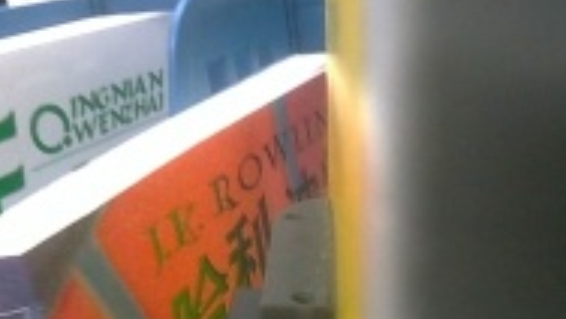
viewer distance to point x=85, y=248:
0.108 metres
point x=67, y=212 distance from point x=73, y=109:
0.112 metres
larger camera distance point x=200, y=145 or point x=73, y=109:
point x=73, y=109
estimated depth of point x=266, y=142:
0.168 metres
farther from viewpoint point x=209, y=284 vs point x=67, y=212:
point x=209, y=284
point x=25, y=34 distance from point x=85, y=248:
0.141 metres
